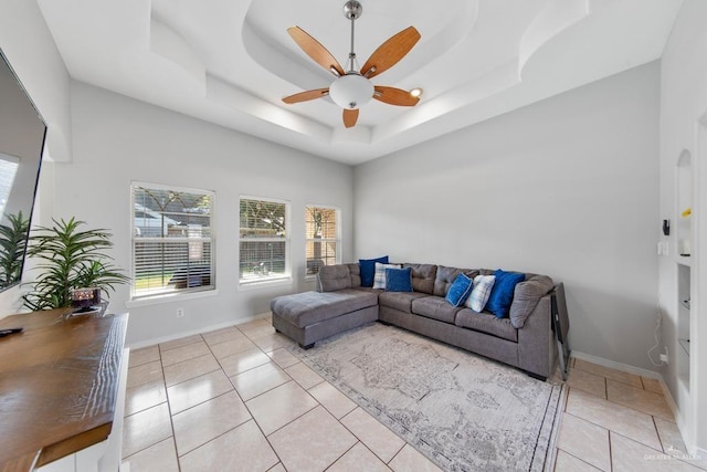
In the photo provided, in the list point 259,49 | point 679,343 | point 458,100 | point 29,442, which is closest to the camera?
point 29,442

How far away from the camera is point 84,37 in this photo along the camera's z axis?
2068 millimetres

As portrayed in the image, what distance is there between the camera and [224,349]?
2.92m

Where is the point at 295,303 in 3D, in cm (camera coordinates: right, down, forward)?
(-72, 84, 314)

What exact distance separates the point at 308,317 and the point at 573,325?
9.64ft

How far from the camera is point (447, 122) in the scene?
11.3 feet

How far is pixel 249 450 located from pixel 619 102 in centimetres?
435

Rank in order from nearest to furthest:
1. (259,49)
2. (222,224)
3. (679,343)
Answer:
1. (679,343)
2. (259,49)
3. (222,224)

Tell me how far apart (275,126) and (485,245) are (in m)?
3.34

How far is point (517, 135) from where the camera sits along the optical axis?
316cm

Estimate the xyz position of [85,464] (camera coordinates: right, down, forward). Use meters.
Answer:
(-0.74, 0.63, 0.69)

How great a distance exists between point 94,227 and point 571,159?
5.29 meters

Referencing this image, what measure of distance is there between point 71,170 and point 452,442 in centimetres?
424

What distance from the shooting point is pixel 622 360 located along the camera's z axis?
2.48 metres

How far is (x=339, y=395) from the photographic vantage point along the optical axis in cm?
212

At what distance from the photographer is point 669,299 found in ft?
6.84

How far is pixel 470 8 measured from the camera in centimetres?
213

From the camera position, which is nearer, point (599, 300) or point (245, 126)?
point (599, 300)

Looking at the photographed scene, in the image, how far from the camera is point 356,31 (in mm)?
2395

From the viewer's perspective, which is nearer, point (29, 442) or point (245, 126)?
point (29, 442)

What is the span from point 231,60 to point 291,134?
48.7 inches

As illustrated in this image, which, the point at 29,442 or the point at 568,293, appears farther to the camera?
the point at 568,293

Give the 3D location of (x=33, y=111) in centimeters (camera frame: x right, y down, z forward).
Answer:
(-180, -70, 142)
